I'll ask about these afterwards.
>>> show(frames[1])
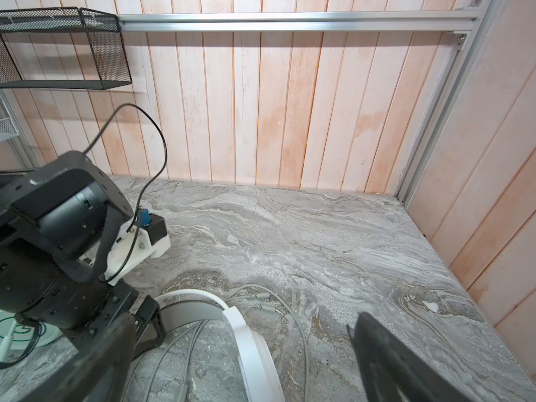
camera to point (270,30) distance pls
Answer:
Maybe 47.4 cm.
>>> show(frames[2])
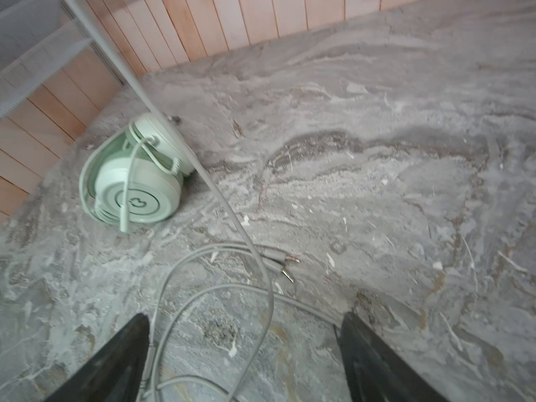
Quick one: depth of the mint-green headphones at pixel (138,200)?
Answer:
Approximately 26.1 cm.
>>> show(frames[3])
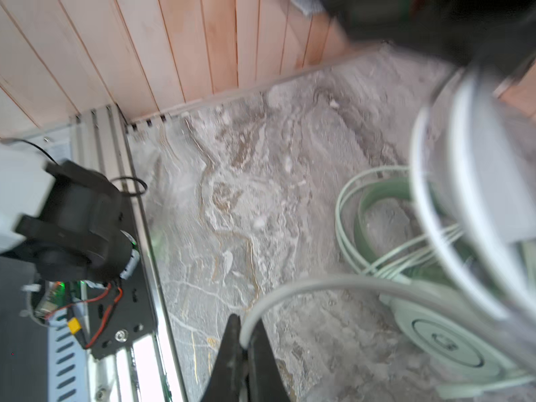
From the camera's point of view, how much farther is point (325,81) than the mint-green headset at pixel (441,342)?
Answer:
By about 27.0 cm.
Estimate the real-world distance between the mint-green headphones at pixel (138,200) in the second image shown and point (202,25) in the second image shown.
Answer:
That's roughly 52.6 cm.
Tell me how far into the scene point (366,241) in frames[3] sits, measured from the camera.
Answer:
Around 29.1 cm.
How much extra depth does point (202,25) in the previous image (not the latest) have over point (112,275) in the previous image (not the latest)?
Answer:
It's 28.5 cm deeper.
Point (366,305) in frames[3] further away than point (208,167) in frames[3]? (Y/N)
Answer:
N
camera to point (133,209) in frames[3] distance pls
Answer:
I'd estimate 32.2 cm.
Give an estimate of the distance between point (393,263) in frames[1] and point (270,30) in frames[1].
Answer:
Around 51.0 cm, point to point.
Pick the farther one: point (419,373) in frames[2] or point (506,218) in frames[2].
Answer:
Farther: point (506,218) in frames[2]
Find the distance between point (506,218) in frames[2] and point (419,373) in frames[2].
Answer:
~13.6 cm
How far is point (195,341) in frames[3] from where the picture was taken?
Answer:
Around 25.3 cm.
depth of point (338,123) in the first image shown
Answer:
About 61.4 cm.
